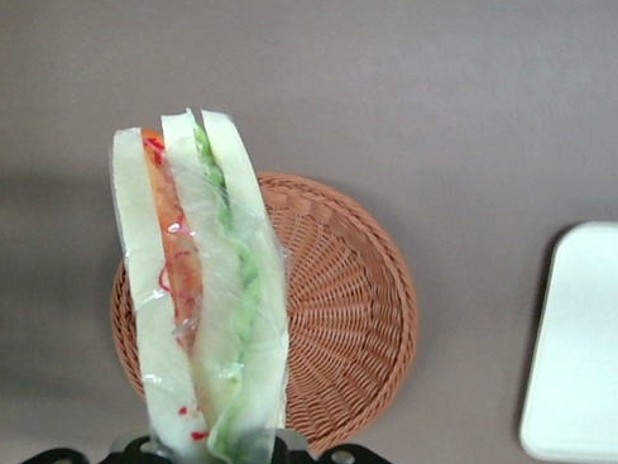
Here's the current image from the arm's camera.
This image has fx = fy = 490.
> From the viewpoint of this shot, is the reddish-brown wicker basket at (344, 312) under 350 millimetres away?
No
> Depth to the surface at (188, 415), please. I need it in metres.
About 0.109 metres.
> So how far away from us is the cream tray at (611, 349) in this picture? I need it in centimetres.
The cream tray at (611, 349) sits about 53.0 centimetres away.
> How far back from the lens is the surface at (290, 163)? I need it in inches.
About 19.2 inches from the camera.
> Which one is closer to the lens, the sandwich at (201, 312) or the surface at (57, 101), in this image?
The sandwich at (201, 312) is nearer.
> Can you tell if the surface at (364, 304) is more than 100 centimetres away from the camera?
No
